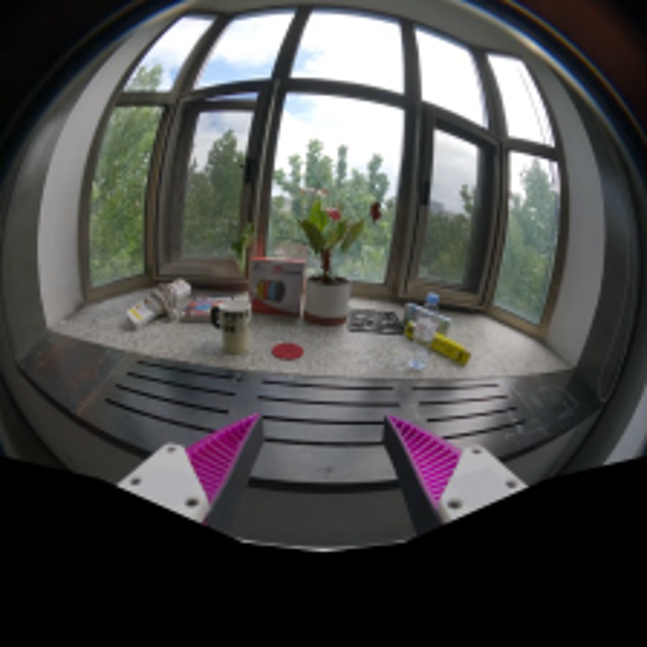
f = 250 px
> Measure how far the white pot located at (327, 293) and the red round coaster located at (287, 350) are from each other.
About 27.0 cm apart.
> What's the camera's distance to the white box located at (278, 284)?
It's roughly 93.3 cm from the lens.
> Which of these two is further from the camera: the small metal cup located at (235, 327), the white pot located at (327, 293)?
I'd go with the white pot.
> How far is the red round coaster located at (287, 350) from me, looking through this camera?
I'd say 71.5 cm.
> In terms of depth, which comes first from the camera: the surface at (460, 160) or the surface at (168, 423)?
Pretty sure it's the surface at (168, 423).
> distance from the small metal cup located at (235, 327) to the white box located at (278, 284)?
Approximately 34.0 cm.
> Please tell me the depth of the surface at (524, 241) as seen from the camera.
The depth is 104.4 cm.
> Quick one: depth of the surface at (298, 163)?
It's roughly 104.7 cm from the lens.
